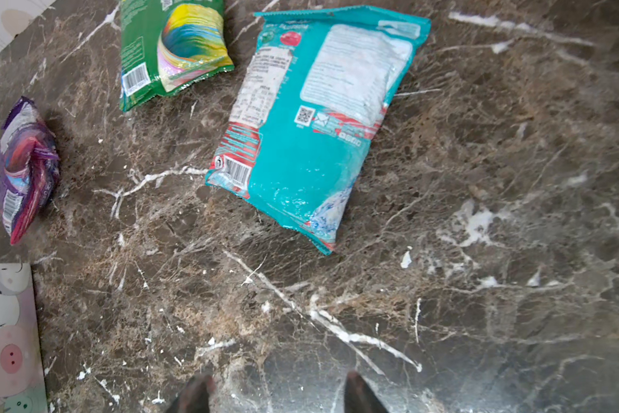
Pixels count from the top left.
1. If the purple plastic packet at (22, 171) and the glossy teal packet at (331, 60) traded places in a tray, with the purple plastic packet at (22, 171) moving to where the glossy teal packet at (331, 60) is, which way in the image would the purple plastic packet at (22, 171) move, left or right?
right
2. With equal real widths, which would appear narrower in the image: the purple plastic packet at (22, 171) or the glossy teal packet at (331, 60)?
the purple plastic packet
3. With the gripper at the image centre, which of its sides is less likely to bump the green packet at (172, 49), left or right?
right
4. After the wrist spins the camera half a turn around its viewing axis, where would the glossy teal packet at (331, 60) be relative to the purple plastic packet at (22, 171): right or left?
left
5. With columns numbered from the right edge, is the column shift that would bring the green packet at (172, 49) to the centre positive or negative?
negative
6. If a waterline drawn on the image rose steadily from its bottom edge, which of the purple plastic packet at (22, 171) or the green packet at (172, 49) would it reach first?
the purple plastic packet
